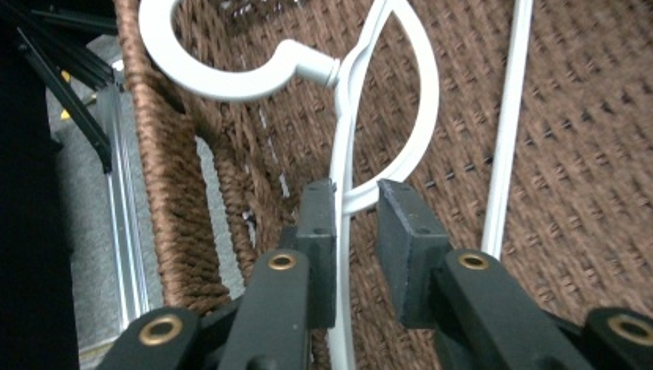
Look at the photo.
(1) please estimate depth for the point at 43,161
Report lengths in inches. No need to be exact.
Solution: ~42 inches.
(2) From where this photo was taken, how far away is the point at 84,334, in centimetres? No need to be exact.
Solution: ~94 centimetres.
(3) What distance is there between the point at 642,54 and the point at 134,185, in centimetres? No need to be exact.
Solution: ~116 centimetres.
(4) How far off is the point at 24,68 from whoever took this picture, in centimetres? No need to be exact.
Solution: ~106 centimetres.
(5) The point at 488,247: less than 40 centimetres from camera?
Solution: Yes.
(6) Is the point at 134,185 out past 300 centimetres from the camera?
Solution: No.
